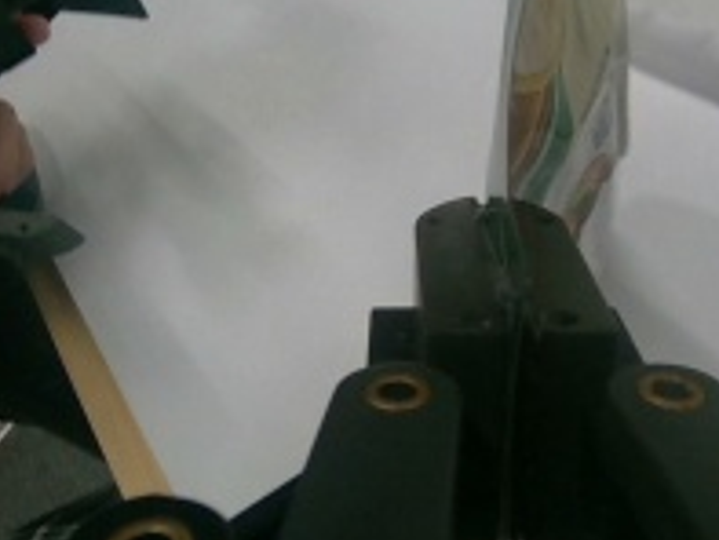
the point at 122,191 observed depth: 40 centimetres
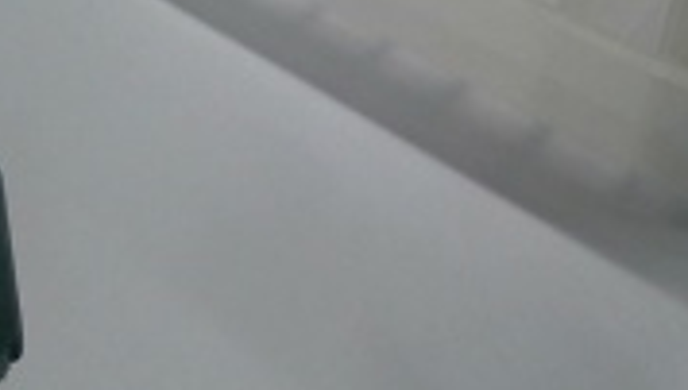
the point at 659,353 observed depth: 18 centimetres
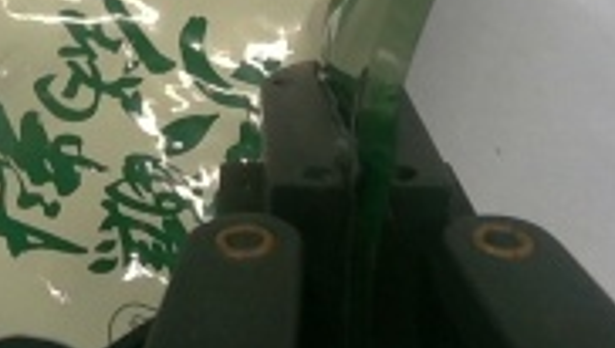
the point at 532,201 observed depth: 12 centimetres
